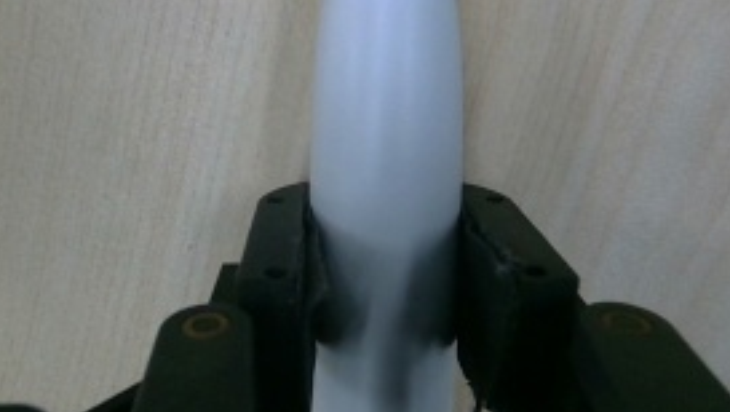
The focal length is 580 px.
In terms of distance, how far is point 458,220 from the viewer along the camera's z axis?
0.297ft

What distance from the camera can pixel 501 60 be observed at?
0.341 ft

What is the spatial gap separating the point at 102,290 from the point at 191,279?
0.73 inches

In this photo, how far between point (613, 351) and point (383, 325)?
34 mm

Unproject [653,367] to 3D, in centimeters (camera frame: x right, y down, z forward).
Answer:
(3.1, 1.7, 6.4)

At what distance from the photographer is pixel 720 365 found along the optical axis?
0.118m

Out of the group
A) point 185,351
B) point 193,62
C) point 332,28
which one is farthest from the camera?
point 193,62

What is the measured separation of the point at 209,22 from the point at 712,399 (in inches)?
3.63

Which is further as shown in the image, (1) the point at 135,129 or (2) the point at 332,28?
(1) the point at 135,129

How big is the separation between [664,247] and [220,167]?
0.279ft

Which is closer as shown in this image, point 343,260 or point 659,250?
point 343,260

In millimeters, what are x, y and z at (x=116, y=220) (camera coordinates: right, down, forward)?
(-49, 3, 112)

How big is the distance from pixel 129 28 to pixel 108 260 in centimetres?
4.6

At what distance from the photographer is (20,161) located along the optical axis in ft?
0.357

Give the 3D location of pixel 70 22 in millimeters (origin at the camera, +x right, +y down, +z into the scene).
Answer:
(-54, -34, 103)

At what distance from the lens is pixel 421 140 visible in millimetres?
84

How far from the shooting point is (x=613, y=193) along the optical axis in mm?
110

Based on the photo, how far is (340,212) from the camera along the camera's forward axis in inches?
3.42

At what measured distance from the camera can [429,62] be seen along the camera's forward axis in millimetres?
83

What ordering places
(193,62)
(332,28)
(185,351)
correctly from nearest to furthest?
(185,351) → (332,28) → (193,62)

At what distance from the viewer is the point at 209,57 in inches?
4.10

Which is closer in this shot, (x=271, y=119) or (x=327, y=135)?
(x=327, y=135)

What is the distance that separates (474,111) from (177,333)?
6.6 centimetres
